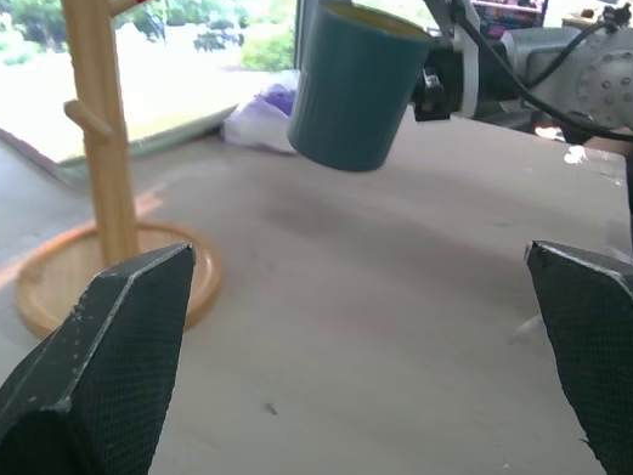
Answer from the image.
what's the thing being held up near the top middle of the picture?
a dark green mug
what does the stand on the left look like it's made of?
wood
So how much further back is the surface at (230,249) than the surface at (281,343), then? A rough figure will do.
My estimate is 8 centimetres.
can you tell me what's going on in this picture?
a robot arm is holding a dark green mug above a grey table with a wooden peg stand on it, next to a bright window, with another gripper's dark fingers in the foreground.
